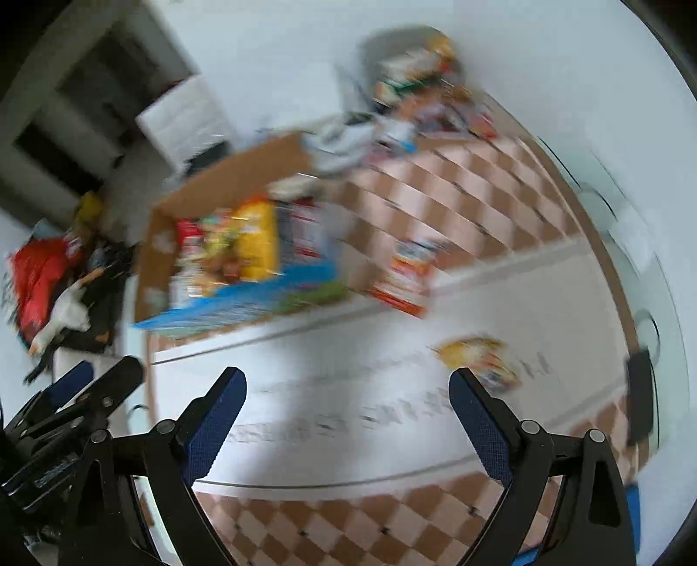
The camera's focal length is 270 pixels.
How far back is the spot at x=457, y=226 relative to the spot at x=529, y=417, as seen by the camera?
10.2 cm.

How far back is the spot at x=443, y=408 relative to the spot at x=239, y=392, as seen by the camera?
19.2 cm.

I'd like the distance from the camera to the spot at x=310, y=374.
34.1 cm.

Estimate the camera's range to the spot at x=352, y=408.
31.5 cm.

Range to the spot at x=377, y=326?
34.3 cm.

